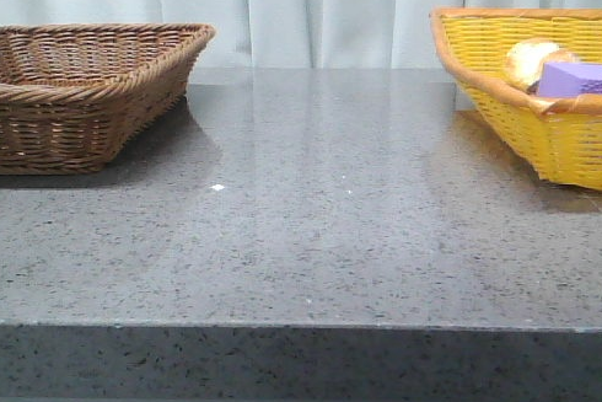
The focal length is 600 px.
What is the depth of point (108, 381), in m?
0.26
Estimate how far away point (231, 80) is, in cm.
84.4
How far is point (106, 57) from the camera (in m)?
0.67
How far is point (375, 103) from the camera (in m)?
0.87
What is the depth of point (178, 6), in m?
0.80
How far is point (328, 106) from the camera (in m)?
0.85
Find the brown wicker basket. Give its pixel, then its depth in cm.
(39, 100), 35.9 cm
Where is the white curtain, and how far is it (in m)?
(264, 6), 0.798 m
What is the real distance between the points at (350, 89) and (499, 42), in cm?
24.1
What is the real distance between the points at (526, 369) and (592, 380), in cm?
2.9
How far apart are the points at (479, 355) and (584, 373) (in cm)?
4.5
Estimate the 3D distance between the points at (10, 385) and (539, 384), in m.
0.23
